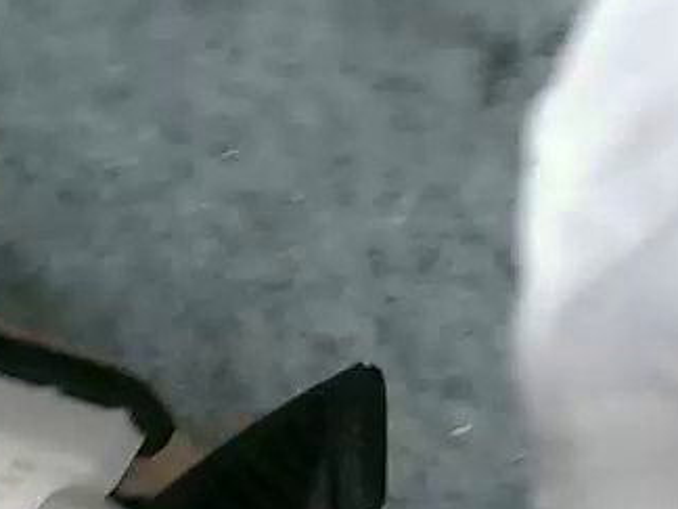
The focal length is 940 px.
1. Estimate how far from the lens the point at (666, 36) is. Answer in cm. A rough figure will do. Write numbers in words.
thirteen centimetres
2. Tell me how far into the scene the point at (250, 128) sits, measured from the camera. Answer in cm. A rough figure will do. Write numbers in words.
sixteen centimetres
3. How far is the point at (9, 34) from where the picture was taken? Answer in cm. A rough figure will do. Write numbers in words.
sixteen centimetres
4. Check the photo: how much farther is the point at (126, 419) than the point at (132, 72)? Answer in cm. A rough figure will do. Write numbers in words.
six centimetres
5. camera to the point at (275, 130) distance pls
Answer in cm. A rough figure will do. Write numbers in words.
sixteen centimetres
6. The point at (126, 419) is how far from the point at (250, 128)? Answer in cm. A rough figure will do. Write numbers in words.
nine centimetres
